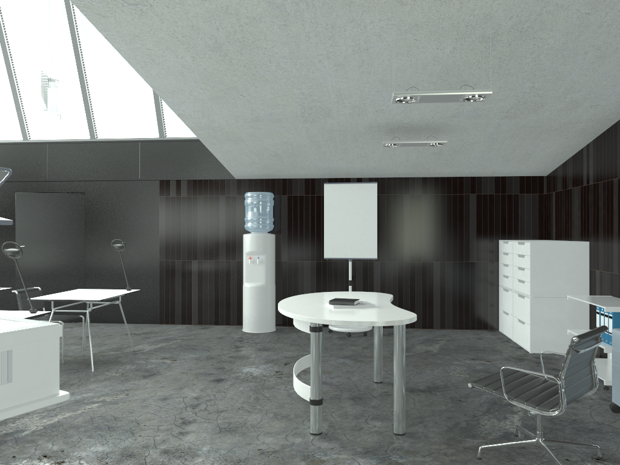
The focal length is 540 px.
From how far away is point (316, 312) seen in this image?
3471 millimetres

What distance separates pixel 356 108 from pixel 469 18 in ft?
5.11

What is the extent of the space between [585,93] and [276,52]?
2539 mm

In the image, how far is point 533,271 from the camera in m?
5.57

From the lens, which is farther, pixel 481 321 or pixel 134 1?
pixel 481 321

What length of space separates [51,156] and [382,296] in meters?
5.51

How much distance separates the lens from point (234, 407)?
12.8 feet

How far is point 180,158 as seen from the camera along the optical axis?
7327 millimetres

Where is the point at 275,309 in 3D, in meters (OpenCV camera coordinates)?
(-0.46, 1.03, 7.20)

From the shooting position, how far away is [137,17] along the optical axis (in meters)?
3.36

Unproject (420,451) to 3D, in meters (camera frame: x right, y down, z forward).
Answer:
(0.64, 1.27, 3.12)

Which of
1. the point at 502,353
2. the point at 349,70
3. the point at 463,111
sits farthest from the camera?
the point at 502,353

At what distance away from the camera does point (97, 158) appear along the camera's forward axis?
7.44m

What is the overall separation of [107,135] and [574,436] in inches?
259

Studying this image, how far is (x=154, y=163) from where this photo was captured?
7.37m

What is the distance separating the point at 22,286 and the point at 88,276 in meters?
0.88

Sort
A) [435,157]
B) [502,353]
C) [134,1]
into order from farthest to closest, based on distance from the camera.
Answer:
[435,157] > [502,353] > [134,1]

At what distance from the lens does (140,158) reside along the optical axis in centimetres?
738

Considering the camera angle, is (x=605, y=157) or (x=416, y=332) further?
(x=416, y=332)

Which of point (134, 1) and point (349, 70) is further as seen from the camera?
point (349, 70)

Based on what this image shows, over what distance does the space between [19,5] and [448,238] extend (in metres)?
6.35

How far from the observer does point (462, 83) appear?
422 cm

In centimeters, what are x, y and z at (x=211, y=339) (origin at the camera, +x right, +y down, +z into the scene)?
(-116, 126, 635)
